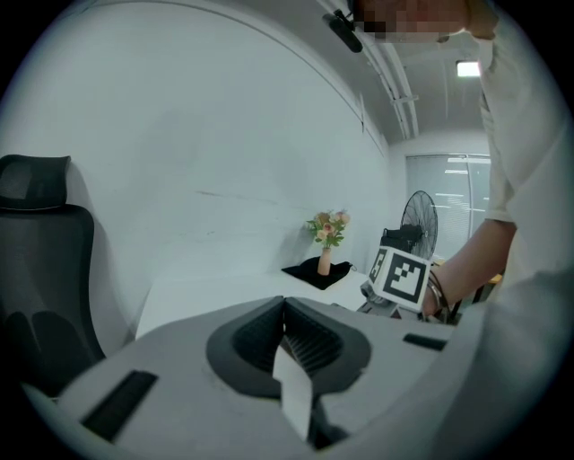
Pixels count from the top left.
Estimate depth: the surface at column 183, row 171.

Approximately 34.8 cm.

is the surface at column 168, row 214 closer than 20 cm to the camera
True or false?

False.

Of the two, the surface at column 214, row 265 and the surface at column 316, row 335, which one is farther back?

The surface at column 214, row 265.

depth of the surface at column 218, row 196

Approximately 43.2 cm.

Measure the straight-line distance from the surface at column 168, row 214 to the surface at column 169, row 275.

Approximately 20.1 cm.

